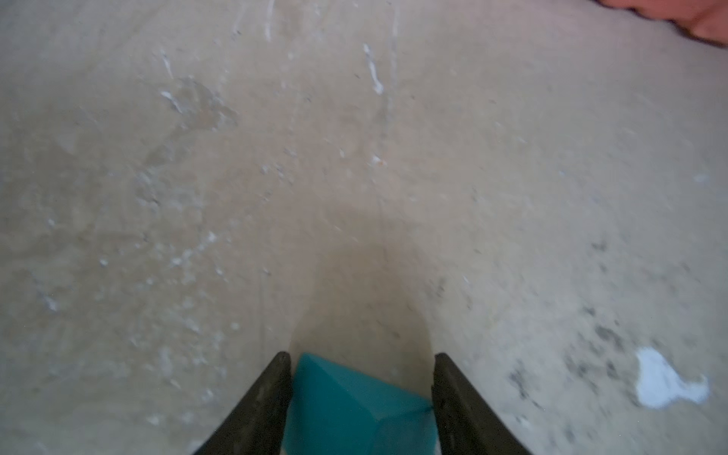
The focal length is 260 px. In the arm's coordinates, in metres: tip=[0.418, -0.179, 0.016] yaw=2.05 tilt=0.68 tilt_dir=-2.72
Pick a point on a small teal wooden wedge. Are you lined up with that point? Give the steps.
Small teal wooden wedge: at (346, 406)
Going straight down, the gripper lands at: (360, 372)
Gap right in the image ≈ -0.005 m
Gap up in the image ≈ -0.004 m
Image right, in the arm's axes = (cos(yaw), sin(yaw)) = (cos(2.05), sin(2.05)) = (-0.461, 0.887)
Image up, in the arm's axes = (-sin(yaw), cos(yaw)) = (-0.887, -0.461)
Move = gap right × image right + gap up × image up = -0.005 × (-0.461, 0.887) + (-0.004) × (-0.887, -0.461) = (0.006, -0.003) m
Goal = tip + move = (0.418, -0.179) + (0.006, -0.003) = (0.424, -0.182) m
Length of the move = √(0.006² + (-0.003)²) = 0.007 m
Lined up (within 0.02 m)? 0.007 < 0.02, so yes
